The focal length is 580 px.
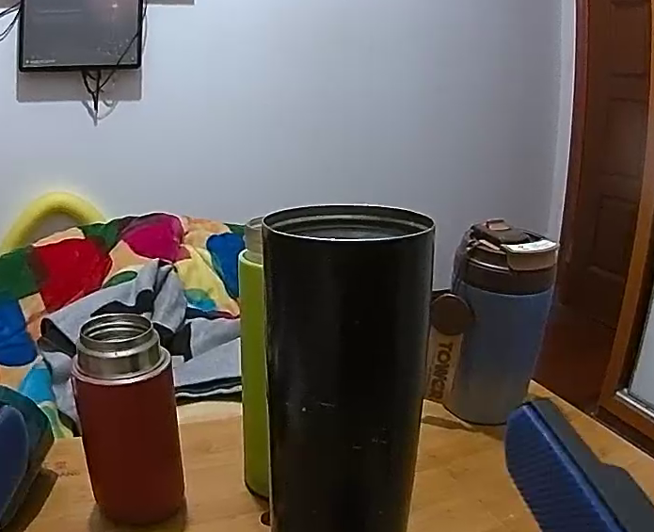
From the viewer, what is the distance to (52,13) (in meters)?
1.536

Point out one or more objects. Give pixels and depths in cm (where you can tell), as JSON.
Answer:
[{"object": "tall black cup", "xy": [341, 423], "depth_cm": 20.3}, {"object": "colourful quilt", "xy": [42, 310]}, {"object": "red flask", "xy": [132, 418], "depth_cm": 30.1}]

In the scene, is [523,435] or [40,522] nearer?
[523,435]

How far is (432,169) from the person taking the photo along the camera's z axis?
232.3 cm

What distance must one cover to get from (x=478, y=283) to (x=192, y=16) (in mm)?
1699

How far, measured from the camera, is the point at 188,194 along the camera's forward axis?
1.957m

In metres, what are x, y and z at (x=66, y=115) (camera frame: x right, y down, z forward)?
(-0.847, -0.491, 1.709)

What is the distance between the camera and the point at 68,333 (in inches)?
29.12

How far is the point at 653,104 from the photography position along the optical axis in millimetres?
1395

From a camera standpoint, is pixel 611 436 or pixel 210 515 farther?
pixel 611 436

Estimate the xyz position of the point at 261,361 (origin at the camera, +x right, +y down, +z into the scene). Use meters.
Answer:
(-0.038, 0.056, 0.333)

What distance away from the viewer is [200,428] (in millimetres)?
440

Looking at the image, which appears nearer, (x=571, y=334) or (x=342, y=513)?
(x=342, y=513)

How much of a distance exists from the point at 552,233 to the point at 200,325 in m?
2.262

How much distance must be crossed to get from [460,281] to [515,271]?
46 millimetres

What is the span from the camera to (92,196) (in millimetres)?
1821

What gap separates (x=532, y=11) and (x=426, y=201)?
1028 mm

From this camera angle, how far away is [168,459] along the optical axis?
1.071 ft
